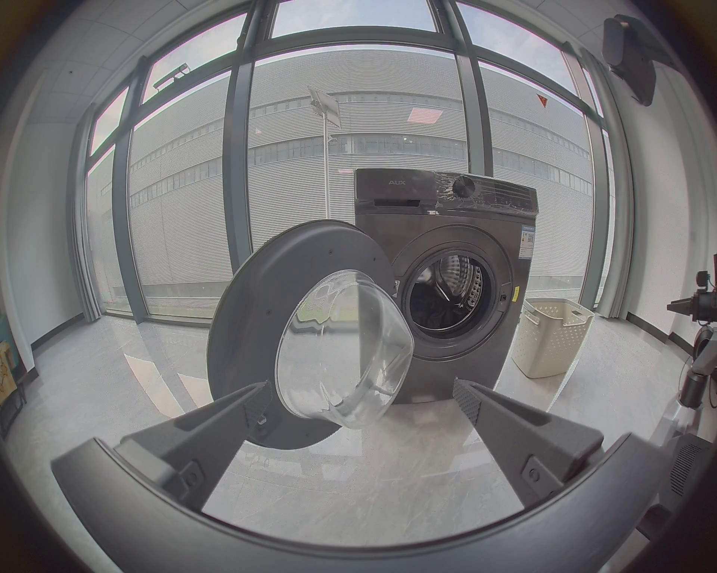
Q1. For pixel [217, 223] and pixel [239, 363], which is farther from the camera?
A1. Between pixel [239, 363] and pixel [217, 223], the one that lies farther from the camera is pixel [217, 223].

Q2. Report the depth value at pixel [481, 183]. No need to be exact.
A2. From where the picture was taken, pixel [481, 183] is about 0.44 m away.

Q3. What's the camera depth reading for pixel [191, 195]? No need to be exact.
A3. Seen from the camera, pixel [191, 195] lies at a depth of 1.03 m.

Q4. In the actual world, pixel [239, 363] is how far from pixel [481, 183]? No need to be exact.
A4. Pixel [481, 183] lies at a distance from pixel [239, 363] of about 0.66 m.

